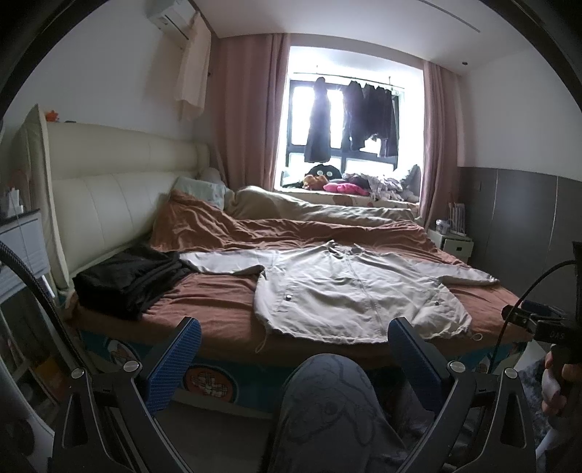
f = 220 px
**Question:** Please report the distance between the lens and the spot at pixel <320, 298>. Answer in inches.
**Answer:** 23.4 in.

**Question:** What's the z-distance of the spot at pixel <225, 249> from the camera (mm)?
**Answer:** 1021 mm.

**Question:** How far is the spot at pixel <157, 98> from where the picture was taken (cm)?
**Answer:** 110.5 cm.

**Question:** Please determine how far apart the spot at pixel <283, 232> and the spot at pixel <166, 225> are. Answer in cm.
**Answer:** 65.5 cm.

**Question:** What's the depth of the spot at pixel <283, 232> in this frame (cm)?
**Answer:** 125.4 cm.

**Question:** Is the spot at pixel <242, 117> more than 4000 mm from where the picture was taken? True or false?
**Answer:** False.

